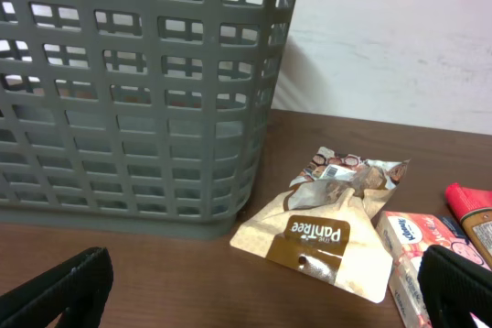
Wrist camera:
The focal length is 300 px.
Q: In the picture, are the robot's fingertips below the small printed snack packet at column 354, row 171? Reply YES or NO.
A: YES
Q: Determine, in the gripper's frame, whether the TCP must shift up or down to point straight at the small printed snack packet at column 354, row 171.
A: down
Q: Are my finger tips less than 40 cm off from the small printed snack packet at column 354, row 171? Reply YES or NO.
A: YES
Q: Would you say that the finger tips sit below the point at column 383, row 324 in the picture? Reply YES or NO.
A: NO
